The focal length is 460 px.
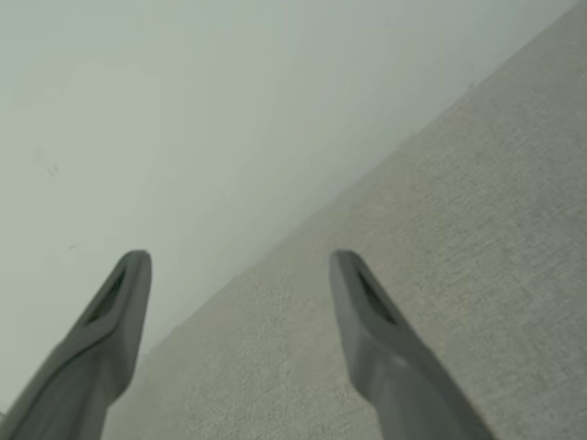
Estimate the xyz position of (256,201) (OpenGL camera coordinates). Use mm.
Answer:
(-55, 28, -654)

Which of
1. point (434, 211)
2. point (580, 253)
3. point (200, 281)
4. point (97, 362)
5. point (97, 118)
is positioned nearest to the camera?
point (97, 362)

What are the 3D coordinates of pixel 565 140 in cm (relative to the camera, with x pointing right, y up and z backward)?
(15.4, 4.5, -27.7)

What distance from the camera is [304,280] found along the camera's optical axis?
0.38 m

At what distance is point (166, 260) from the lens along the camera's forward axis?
2.322 feet

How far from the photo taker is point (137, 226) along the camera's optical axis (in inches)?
26.50

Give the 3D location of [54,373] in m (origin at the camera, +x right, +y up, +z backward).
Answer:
(-0.039, -0.025, -0.068)

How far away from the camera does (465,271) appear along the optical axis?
0.864 ft

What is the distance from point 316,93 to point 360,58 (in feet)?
0.21

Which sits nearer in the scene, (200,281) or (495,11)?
(495,11)

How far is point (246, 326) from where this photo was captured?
402mm

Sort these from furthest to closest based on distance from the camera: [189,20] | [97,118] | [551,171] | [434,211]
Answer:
[97,118], [189,20], [434,211], [551,171]

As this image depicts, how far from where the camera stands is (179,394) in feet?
1.34

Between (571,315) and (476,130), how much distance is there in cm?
18.3

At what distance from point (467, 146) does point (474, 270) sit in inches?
4.78

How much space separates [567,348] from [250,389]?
8.32 inches

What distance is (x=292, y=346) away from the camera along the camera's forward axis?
0.33 meters

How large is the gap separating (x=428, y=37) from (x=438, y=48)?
18mm

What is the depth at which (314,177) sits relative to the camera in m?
0.64

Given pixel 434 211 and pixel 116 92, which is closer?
pixel 434 211

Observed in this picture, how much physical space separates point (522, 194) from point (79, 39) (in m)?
0.52

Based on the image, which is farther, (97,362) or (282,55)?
(282,55)

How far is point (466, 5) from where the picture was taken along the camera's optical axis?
530 mm
